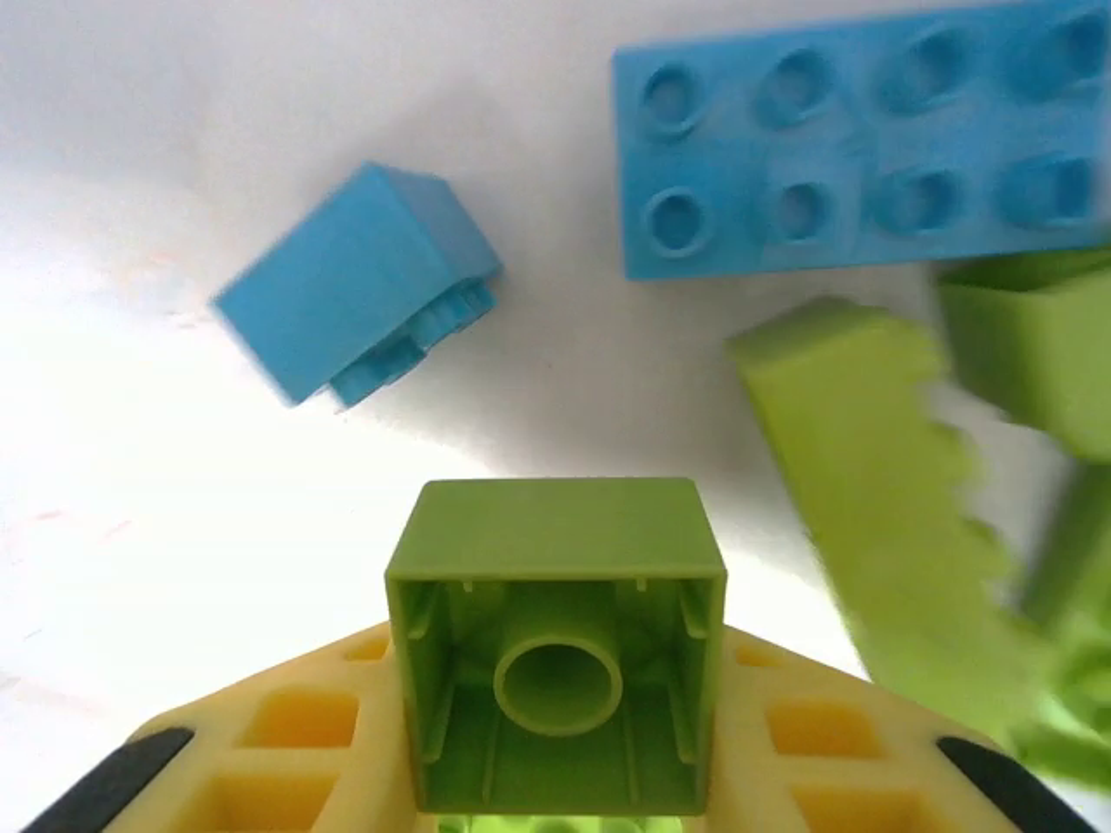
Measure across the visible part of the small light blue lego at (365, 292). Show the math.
Real size ≈ 2.7 cm
Edges: (307, 215), (419, 362)
Size in the image = √((419 - 307)² + (362 - 215)²) = 185 px
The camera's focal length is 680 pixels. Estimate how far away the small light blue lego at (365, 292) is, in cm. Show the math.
Distance from the camera = focal length · real size / size in the image = 680 · 2.7 / 185 = 9.9 cm
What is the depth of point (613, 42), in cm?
11.0
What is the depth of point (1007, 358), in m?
0.091
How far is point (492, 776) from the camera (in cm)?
7.4
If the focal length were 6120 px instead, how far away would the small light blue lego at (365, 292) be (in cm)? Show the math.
Distance from the camera = focal length · real size / size in the image = 6120 · 2.7 / 185 = 89.3 cm
